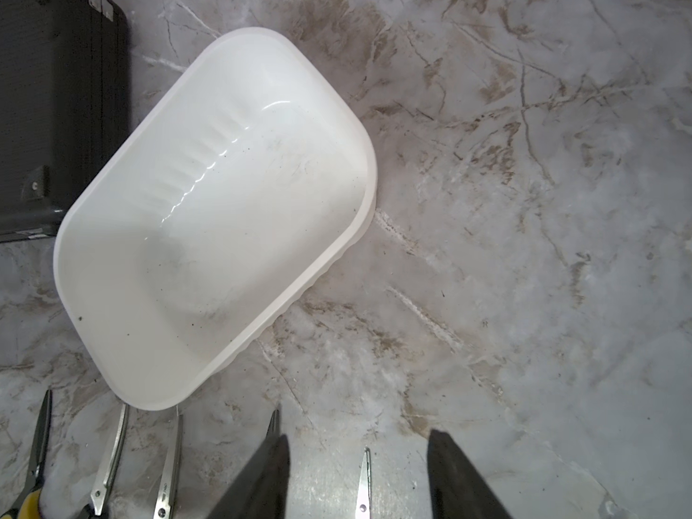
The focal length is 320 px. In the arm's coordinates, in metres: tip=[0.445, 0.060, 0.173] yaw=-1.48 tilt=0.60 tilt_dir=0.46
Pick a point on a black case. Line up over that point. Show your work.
Black case: pixel (22, 92)
Where the gripper would land: (410, 358)
Error right in the picture ≈ -0.313 m
Error up in the picture ≈ 0.202 m
Picture right, in the arm's axes = (cos(yaw), sin(yaw)) = (cos(-1.48), sin(-1.48)) = (0.091, -0.996)
Picture up, in the arm's axes = (-sin(yaw), cos(yaw)) = (0.996, 0.091)
Move = error right * picture right + error up * picture up = -0.313 * (0.091, -0.996) + 0.202 * (0.996, 0.091) = (0.173, 0.330) m
New position = tip + move = (0.445, 0.060) + (0.173, 0.330) = (0.618, 0.390) m
Length of the move = sqrt(0.173^2 + 0.330^2) = 0.373 m
Already lined up (within 0.02 m)? 0.373 >= 0.02, so no
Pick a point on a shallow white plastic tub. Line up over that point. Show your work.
Shallow white plastic tub: pixel (226, 204)
Where the gripper would land: (410, 358)
Error right in the picture ≈ -0.163 m
Error up in the picture ≈ 0.121 m
Picture right, in the arm's axes = (cos(yaw), sin(yaw)) = (cos(-1.48), sin(-1.48)) = (0.091, -0.996)
Picture up, in the arm's axes = (-sin(yaw), cos(yaw)) = (0.996, 0.091)
Move = error right * picture right + error up * picture up = -0.163 * (0.091, -0.996) + 0.121 * (0.996, 0.091) = (0.106, 0.173) m
New position = tip + move = (0.445, 0.060) + (0.106, 0.173) = (0.551, 0.233) m
Length of the move = sqrt(0.106^2 + 0.173^2) = 0.203 m
Already lined up (within 0.02 m)? 0.203 >= 0.02, so no
